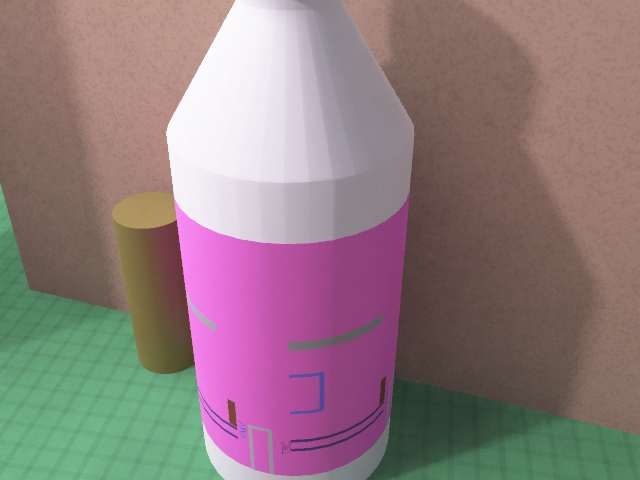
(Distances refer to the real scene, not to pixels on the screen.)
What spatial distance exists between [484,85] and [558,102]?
0.073 feet

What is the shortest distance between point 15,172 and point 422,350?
18.6cm

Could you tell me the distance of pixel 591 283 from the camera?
23.2 cm

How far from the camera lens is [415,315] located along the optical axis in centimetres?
26.3

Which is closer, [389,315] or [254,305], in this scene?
[254,305]

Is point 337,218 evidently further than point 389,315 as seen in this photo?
No

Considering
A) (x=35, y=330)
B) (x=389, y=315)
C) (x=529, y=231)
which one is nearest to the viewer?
(x=389, y=315)

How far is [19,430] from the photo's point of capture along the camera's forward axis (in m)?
0.258

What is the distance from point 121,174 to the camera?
27.5cm

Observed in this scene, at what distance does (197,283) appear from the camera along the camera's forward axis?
19.7 centimetres

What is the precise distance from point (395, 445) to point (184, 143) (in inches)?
5.53

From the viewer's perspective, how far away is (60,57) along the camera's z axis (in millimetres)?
255

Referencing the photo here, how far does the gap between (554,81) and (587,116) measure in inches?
0.57

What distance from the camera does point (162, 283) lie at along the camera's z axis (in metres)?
0.259

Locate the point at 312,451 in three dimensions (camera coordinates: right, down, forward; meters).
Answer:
(-0.002, 0.067, 0.218)

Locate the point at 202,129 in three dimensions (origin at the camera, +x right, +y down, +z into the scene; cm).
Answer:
(-2.9, -2.8, 17.3)

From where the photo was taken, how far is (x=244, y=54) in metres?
0.167

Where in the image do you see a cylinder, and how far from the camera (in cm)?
(154, 281), 25.8 cm
